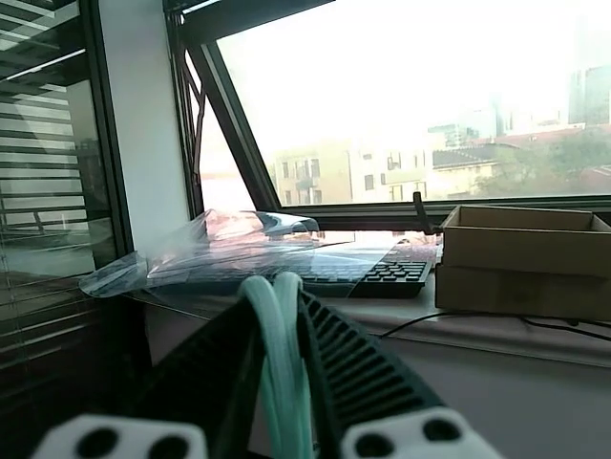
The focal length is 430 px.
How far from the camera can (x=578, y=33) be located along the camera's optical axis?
0.616 meters

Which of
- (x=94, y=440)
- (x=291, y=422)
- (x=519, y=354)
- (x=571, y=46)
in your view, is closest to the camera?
(x=94, y=440)

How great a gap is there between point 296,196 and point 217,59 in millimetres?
307

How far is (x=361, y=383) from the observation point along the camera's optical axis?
9.2 cm

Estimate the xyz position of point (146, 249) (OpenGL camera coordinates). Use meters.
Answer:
(-0.260, -0.041, -0.722)

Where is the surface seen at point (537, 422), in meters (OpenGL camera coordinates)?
(0.254, -0.213, -0.468)

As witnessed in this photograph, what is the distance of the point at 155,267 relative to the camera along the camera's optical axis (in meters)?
0.671

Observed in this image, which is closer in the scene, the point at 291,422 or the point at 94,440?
the point at 94,440

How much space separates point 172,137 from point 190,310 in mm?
338

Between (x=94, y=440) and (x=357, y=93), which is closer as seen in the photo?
(x=94, y=440)

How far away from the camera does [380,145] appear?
79.8 cm

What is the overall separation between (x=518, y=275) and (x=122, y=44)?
68.6cm

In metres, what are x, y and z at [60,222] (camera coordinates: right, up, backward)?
(-0.368, 0.003, -0.661)

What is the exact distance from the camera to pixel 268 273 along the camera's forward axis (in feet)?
2.039

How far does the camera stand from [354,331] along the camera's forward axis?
111mm

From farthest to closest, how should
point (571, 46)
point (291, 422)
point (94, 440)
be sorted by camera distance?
point (571, 46) → point (291, 422) → point (94, 440)

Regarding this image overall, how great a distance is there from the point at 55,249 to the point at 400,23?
2.120 feet

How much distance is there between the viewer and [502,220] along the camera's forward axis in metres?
0.584

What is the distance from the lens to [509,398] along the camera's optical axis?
18.75 inches

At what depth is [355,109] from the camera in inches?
31.37

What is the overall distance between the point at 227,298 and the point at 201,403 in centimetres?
53.9

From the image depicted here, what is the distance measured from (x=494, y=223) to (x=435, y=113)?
0.243 m

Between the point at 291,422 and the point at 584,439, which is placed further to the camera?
the point at 584,439
